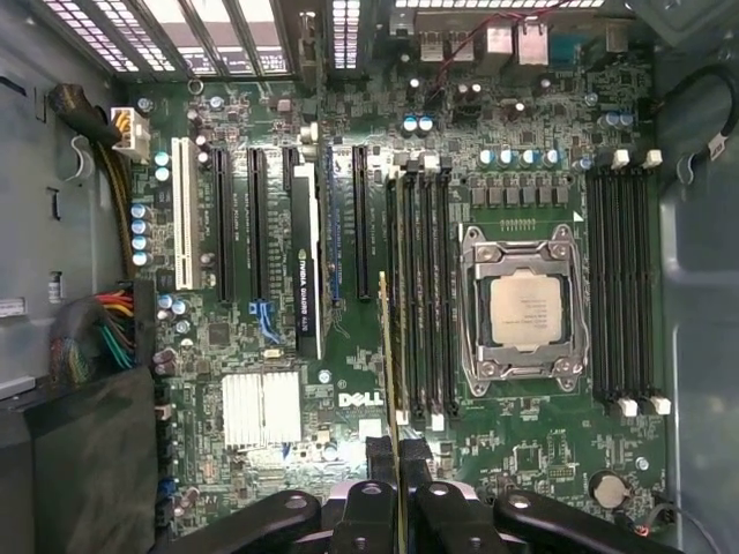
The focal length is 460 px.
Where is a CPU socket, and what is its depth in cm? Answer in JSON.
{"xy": [522, 308], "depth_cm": 27.3}
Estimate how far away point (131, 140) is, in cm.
24.5
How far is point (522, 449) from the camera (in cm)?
28.0
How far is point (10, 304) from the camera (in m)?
0.180
